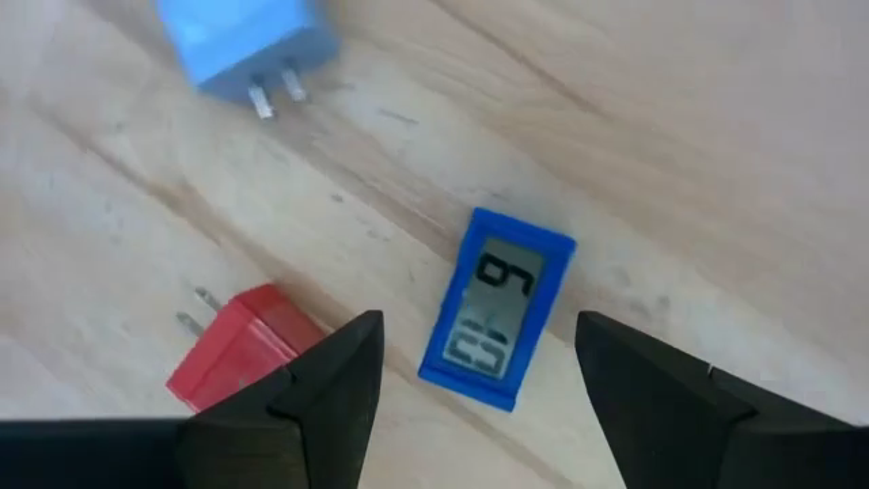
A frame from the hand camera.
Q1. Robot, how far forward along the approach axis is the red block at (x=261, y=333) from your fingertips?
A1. Approx. 3.1 cm.

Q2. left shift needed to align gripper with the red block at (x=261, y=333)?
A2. yes

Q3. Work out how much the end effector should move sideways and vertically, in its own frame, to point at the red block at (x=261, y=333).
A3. 6.9 cm left; 2.1 cm down.

